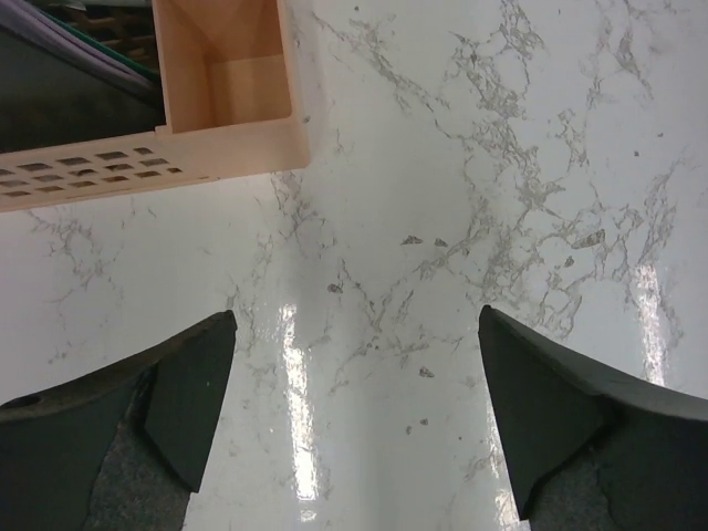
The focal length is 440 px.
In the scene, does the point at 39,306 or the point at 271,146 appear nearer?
the point at 271,146

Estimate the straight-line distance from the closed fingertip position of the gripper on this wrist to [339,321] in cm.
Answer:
15.1

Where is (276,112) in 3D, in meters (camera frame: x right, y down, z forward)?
(-0.058, -0.107, 0.300)

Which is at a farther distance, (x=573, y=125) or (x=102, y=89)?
(x=573, y=125)

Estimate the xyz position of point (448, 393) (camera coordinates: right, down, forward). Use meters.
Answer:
(0.061, 0.087, 0.298)

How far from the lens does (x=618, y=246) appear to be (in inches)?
11.98

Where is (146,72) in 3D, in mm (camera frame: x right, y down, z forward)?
(-104, -95, 209)

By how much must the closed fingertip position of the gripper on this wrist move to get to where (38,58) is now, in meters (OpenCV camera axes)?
(-0.112, -0.092, 0.002)

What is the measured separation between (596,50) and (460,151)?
125mm

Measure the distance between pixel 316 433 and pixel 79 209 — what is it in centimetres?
22.5

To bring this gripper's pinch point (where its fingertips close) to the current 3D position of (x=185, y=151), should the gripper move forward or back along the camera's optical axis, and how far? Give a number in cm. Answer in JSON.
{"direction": "forward", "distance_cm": 8.6}

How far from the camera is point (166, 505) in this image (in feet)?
0.319

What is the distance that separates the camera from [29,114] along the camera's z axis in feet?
0.635

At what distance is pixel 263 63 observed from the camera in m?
0.301

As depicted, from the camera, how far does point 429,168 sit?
303 millimetres

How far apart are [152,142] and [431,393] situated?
23.0cm

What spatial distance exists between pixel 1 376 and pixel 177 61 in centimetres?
24.4

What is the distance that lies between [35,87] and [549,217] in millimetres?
296

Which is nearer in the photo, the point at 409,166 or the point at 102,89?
the point at 102,89

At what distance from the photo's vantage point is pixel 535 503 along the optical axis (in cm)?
10.3

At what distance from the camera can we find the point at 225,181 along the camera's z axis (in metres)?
0.299

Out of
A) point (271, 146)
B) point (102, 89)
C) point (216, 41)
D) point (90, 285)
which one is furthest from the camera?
point (90, 285)

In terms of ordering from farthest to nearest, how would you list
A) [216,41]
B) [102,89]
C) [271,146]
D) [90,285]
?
[90,285], [216,41], [271,146], [102,89]

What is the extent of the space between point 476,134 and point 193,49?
19.2 centimetres

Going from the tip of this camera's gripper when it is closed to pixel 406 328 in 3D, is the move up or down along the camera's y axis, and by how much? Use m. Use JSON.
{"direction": "down", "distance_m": 0.023}

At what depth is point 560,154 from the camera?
306 millimetres

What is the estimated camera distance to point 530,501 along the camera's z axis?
0.106 m
